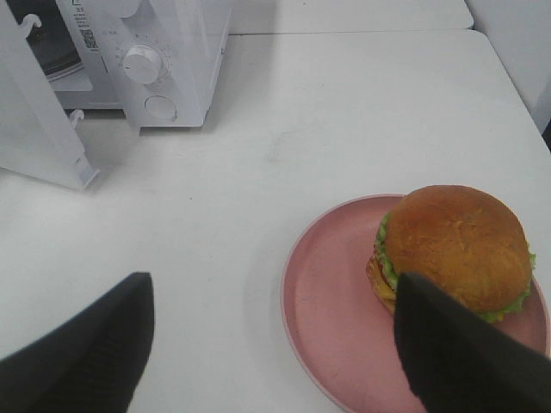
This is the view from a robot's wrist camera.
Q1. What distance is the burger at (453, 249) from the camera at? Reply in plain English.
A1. It's roughly 29.1 cm from the lens.

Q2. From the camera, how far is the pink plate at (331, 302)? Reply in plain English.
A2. The camera is 37.5 cm from the pink plate at (331, 302).

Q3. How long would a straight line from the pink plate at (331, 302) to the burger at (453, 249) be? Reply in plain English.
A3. About 12.4 cm.

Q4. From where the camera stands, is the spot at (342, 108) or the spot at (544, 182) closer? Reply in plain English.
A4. The spot at (544, 182) is the nearer one.

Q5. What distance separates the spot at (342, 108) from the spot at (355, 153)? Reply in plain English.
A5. They're about 8.6 cm apart.

